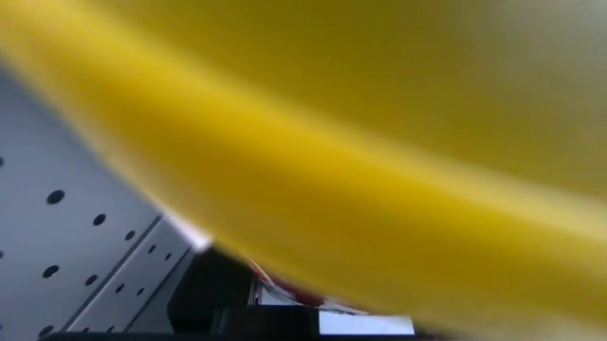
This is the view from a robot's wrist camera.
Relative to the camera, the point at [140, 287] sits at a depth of 18.2cm.
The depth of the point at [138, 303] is 18.7cm.
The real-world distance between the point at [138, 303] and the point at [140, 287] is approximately 1.3cm.
